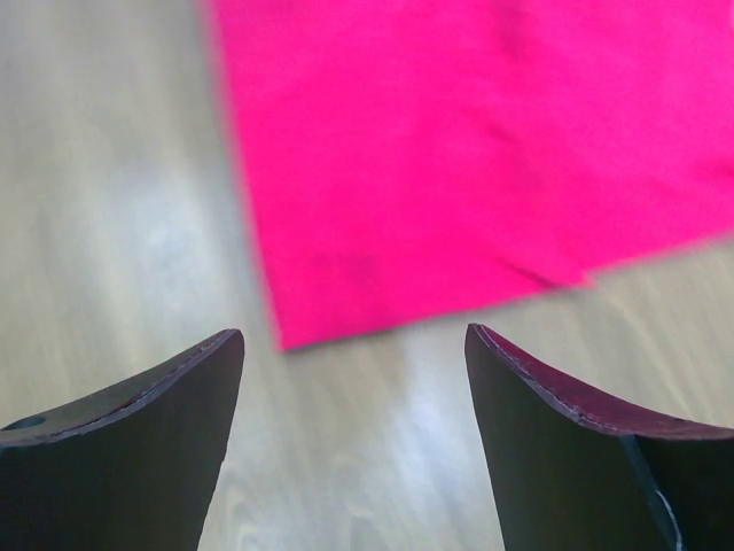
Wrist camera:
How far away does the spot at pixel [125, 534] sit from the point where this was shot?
7.9 centimeters.

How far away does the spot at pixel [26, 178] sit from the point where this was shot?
30.5 centimeters.

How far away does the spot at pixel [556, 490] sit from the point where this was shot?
7.9 centimeters.

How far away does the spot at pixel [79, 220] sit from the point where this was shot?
30.3 centimeters.

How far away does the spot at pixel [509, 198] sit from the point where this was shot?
30.8 centimeters.

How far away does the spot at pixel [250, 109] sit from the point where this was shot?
30.7 centimeters.

